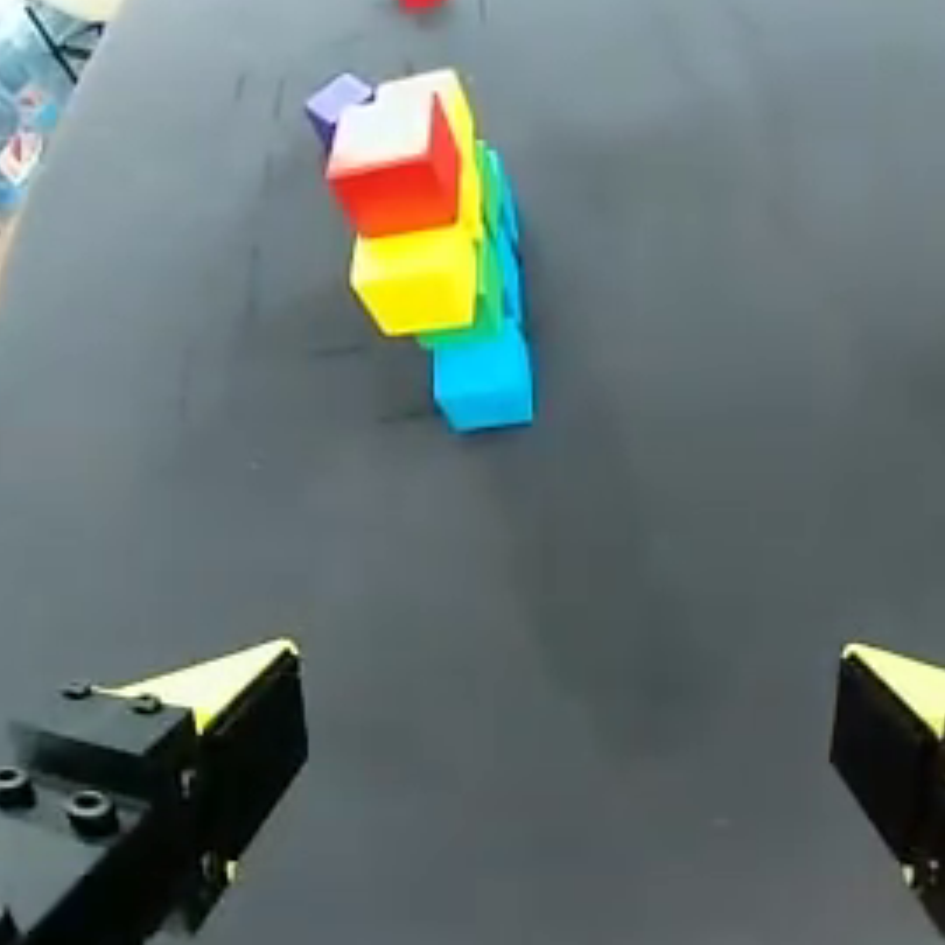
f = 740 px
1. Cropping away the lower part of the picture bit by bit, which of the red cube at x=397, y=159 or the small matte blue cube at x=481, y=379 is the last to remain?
the red cube
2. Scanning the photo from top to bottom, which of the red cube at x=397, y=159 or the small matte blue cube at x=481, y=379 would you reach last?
the small matte blue cube
